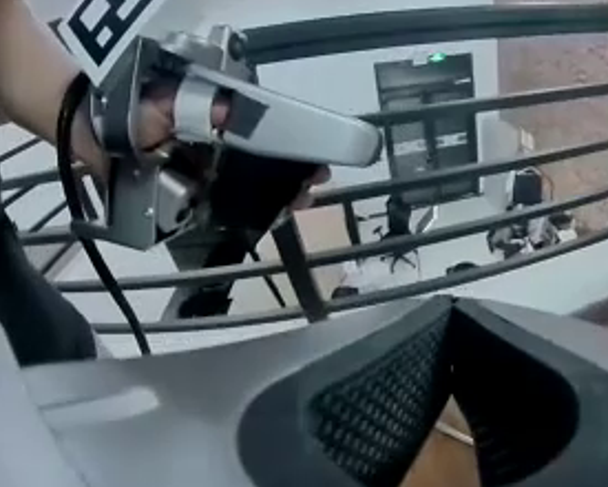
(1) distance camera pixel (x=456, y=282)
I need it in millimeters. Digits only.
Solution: 862
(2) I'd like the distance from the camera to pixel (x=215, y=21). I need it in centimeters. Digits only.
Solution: 393.8
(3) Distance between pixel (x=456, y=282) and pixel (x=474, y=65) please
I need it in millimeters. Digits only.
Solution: 4631
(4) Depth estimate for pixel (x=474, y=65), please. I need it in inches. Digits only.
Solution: 158.4
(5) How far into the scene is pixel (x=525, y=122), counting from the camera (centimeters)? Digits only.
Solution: 360.8
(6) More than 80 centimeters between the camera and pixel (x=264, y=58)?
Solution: Nope.
